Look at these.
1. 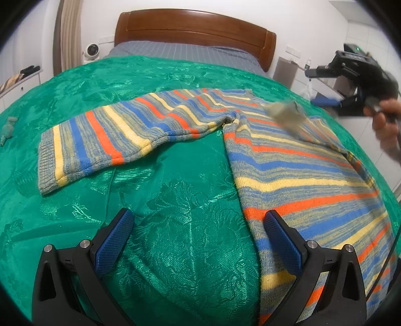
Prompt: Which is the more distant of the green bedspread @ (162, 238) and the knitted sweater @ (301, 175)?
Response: the knitted sweater

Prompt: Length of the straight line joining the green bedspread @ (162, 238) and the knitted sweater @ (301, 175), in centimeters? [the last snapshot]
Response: about 14.7 centimetres

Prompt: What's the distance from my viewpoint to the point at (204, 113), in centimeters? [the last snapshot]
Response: about 19.9 centimetres

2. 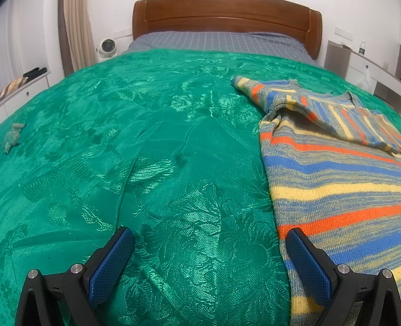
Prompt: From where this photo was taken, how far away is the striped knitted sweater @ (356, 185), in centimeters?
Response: about 10.8 centimetres

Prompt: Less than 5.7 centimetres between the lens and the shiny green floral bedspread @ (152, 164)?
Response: no

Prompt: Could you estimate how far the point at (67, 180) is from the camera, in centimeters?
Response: about 11.2 centimetres

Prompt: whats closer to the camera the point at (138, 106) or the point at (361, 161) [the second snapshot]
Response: the point at (361, 161)

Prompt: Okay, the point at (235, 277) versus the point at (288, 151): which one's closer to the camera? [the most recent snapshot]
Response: the point at (235, 277)

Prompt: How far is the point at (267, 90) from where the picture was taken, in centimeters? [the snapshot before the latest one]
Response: about 46.5 centimetres

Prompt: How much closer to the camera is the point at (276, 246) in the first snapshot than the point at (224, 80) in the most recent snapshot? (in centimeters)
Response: 22.1 centimetres

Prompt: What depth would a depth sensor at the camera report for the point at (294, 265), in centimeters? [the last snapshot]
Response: about 7.6 centimetres

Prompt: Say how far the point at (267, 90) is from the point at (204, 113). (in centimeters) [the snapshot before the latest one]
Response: about 40.6 centimetres

